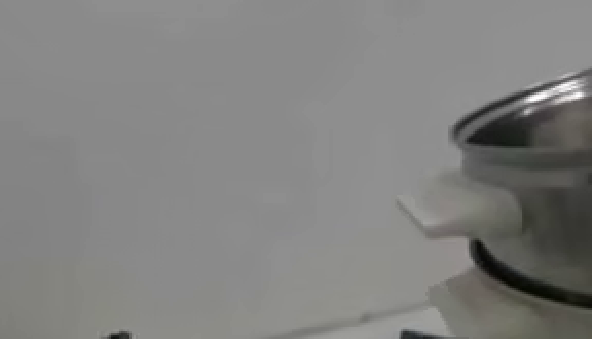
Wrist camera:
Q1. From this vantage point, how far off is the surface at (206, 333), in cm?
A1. about 72.8 cm

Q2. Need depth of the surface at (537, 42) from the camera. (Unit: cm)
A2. about 68.9 cm

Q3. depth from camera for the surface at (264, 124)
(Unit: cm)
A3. about 69.0 cm

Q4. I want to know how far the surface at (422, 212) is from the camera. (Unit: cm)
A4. about 35.5 cm

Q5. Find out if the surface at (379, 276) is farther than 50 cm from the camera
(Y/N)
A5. Y

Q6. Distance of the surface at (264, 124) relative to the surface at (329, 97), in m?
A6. about 0.071 m

